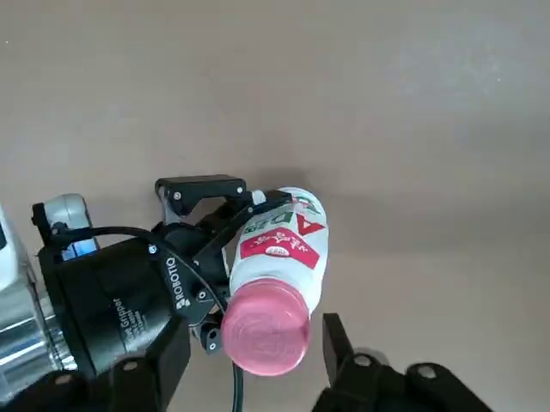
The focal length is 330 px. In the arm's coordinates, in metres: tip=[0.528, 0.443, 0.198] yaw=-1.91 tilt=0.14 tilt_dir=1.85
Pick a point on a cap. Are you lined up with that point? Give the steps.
Cap: at (264, 327)
Where the gripper would land: (258, 323)
Error right in the picture: about 0.004 m
Error up in the picture: about 0.004 m
Picture right, in the arm's axes = (cos(yaw), sin(yaw)) = (cos(-1.91), sin(-1.91)) = (-0.333, -0.943)
Picture up, in the arm's axes = (-sin(yaw), cos(yaw)) = (0.943, -0.333)
Move = error right * picture right + error up * picture up = 0.004 * (-0.333, -0.943) + 0.004 * (0.943, -0.333) = (0.002, -0.005) m
Goal = tip + move = (0.528, 0.443) + (0.002, -0.005) = (0.530, 0.438) m
Length of the move = sqrt(0.002^2 + (-0.005)^2) = 0.005 m
Lined up (within 0.02 m)? 0.005 < 0.02, so yes
